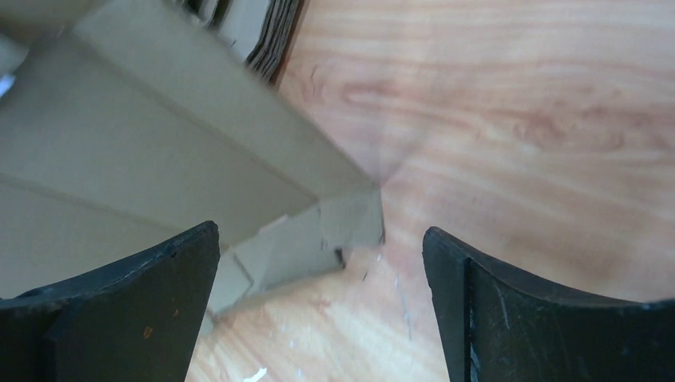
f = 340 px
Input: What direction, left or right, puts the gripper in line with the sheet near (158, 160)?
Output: Confirmed: left.
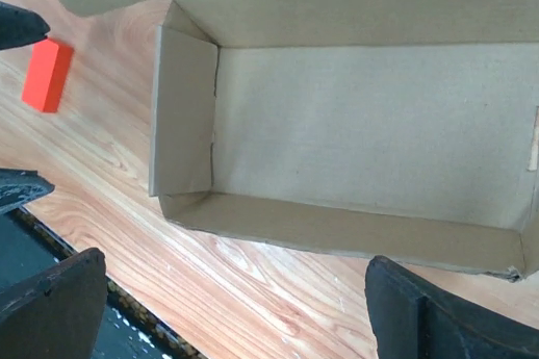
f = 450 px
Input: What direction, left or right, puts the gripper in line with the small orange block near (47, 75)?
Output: Confirmed: left.
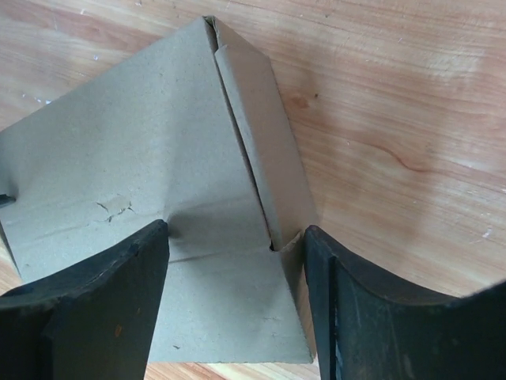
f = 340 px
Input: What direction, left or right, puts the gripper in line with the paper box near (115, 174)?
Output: Confirmed: left.
